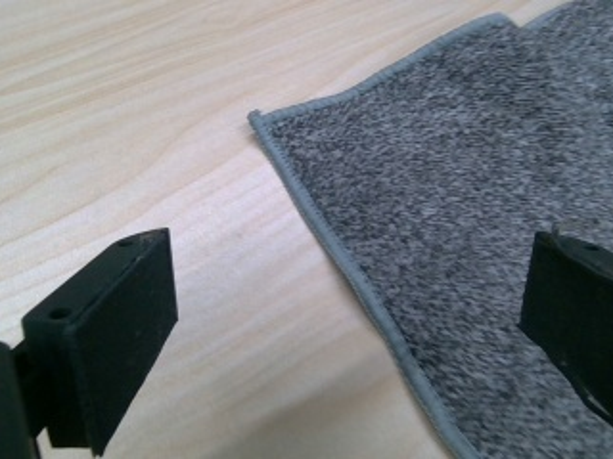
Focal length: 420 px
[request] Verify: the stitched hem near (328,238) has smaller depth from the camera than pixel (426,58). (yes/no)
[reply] yes
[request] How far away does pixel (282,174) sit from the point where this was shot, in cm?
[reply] approximately 16.4cm
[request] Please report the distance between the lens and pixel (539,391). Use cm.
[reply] approximately 13.2cm
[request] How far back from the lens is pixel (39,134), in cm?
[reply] approximately 16.6cm
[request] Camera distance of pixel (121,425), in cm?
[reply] approximately 12.1cm
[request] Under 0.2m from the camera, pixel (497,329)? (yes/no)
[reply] yes
